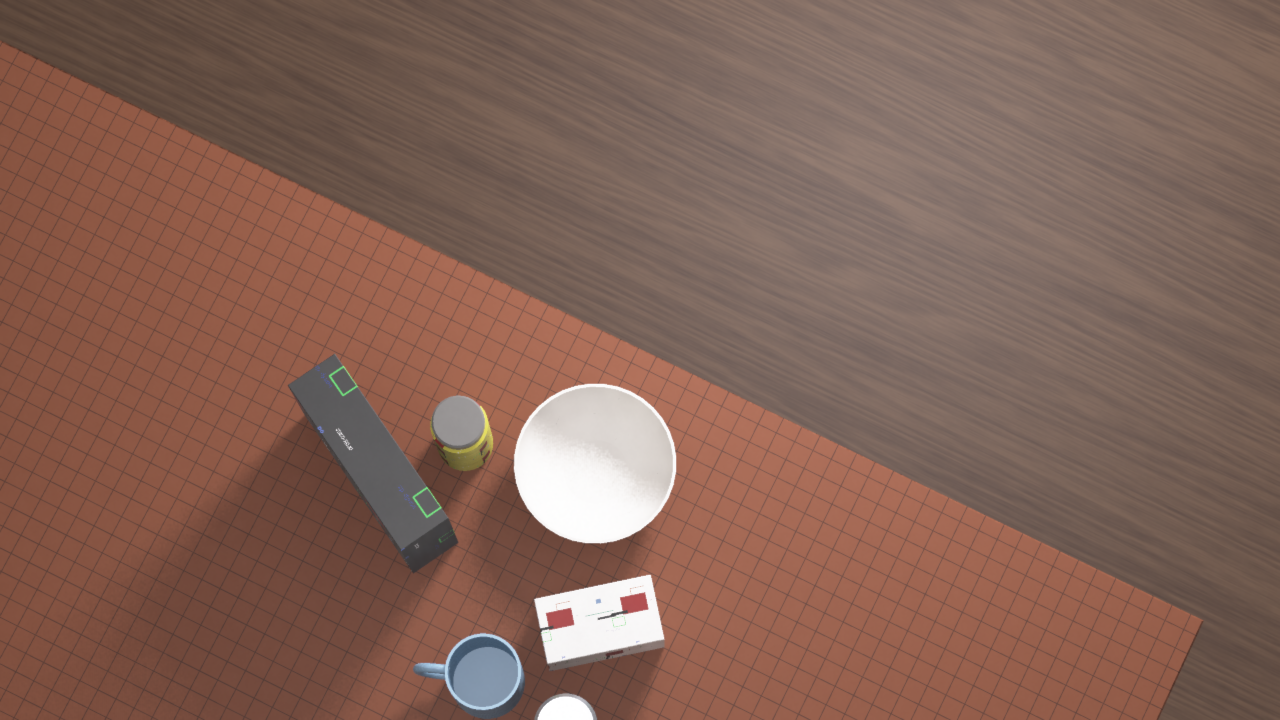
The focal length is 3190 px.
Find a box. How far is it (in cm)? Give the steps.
Pixel: (599, 623)
Endpoints: (542, 635), (657, 610)
Span in the image = √((657 − 542)² + (635 − 610)²) = 118 px
True span ≈ 12.4 cm
Distance = focal length × true span / span in the image = 3190 × 12.4 / 118 = 335.2 cm
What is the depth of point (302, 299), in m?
3.502
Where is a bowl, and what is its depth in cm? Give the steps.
Pixel: (595, 463)
Endpoints: (514, 463), (675, 463)
Span in the image = 675 − 514 = 161 px
True span ≈ 17.3 cm
Distance = focal length × true span / span in the image = 3190 × 17.3 / 161 = 342.8 cm
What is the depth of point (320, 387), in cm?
331.5
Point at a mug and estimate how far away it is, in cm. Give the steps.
Pixel: (481, 675)
Endpoints: (455, 698), (501, 638)
Span in the image = √((501 − 455)² + (698 − 638)²) = 76 px
True span ≈ 8.5 cm
Distance = focal length × true span / span in the image = 3190 × 8.5 / 76 = 356.8 cm
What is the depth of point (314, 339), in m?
3.492
